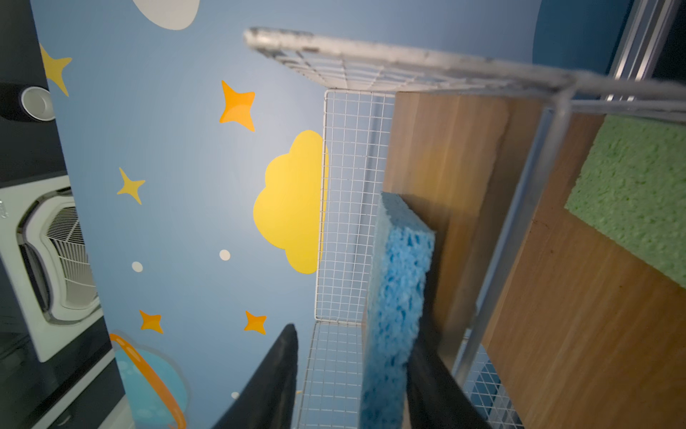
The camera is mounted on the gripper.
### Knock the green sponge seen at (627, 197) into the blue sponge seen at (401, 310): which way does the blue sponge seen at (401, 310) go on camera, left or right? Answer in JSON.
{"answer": "left"}

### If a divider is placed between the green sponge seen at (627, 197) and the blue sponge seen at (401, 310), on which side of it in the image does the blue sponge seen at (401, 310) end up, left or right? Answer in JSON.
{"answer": "left"}

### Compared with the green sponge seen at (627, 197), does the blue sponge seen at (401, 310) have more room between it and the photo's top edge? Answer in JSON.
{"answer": "yes"}

